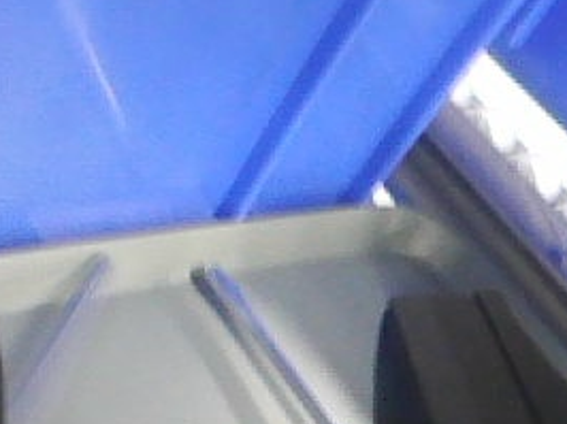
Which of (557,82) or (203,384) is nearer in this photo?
(203,384)

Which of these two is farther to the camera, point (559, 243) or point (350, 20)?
point (559, 243)

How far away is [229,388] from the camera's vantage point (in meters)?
0.343

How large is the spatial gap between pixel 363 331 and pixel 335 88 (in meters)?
0.091

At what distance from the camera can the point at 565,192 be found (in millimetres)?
510

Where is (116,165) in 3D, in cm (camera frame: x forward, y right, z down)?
(32.9, -5.3, -1.5)

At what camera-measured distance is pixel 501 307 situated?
11.1 cm

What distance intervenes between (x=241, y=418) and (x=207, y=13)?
5.02 inches

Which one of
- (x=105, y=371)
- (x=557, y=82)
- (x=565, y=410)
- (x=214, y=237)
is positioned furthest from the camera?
(x=557, y=82)

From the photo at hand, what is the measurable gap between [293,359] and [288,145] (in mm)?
74

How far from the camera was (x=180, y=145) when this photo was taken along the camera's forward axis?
1.118 feet

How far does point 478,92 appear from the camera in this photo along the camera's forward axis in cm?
58.2

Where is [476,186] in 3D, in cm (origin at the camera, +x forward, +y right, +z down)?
(48.0, 8.5, -1.2)

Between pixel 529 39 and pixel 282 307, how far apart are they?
11.40 inches

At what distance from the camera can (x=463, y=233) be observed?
0.471 m

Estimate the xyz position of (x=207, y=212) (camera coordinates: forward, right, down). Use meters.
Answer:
(0.381, -0.027, 0.000)

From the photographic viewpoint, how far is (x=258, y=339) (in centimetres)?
36.4

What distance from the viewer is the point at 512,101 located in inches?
23.35

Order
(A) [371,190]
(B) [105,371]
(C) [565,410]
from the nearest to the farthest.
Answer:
(C) [565,410], (B) [105,371], (A) [371,190]

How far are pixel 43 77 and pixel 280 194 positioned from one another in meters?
0.139

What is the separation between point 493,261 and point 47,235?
0.691 feet

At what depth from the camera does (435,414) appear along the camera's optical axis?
9.4 cm
